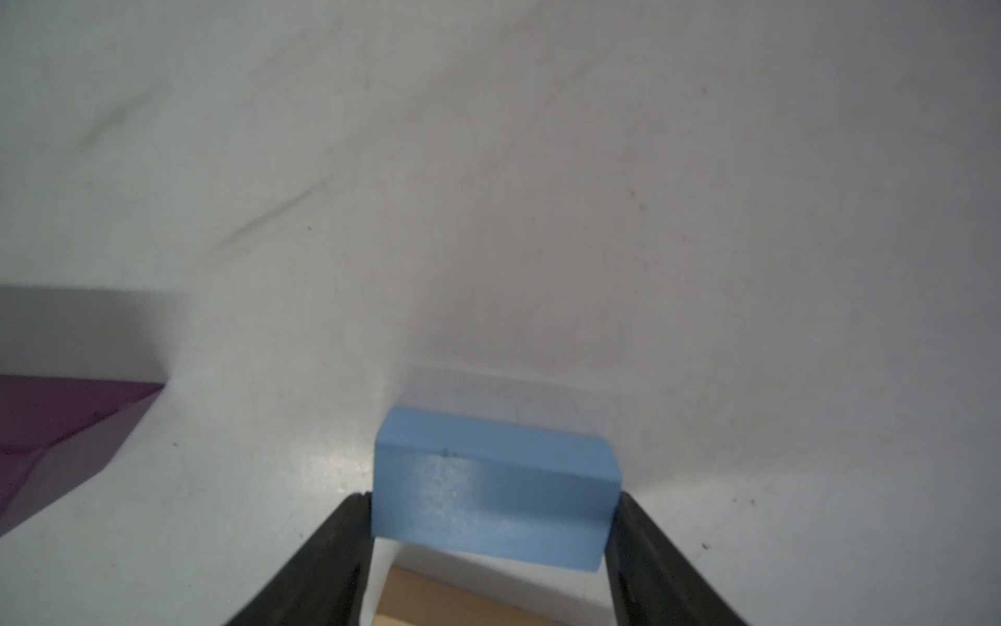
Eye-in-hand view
Query: What's the depth to the light blue block?
Result: about 0.084 m
Query: How long is the light blue block at its longest point?
Result: about 0.059 m
